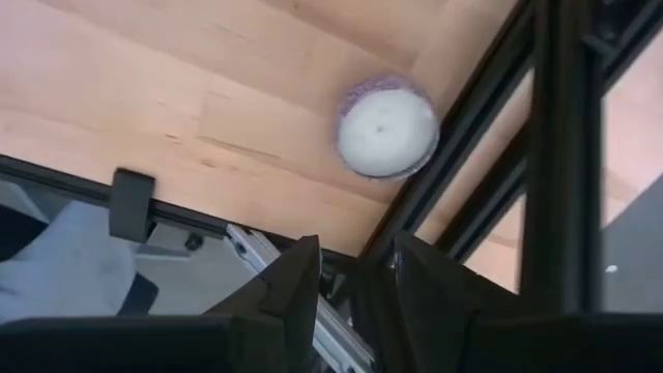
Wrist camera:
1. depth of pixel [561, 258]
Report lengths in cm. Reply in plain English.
The depth of pixel [561, 258] is 13 centimetres.
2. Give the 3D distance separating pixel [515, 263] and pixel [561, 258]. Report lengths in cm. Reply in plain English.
Going straight from pixel [515, 263] to pixel [561, 258] covers 20 centimetres.
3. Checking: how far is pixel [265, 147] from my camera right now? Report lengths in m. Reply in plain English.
Relative to the camera, pixel [265, 147] sits at a depth of 0.23 metres.
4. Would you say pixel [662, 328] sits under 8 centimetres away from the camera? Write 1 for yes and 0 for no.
1
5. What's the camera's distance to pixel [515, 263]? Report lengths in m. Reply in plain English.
Pixel [515, 263] appears at a camera distance of 0.30 metres.
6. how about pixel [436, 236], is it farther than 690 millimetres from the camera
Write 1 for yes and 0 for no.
0
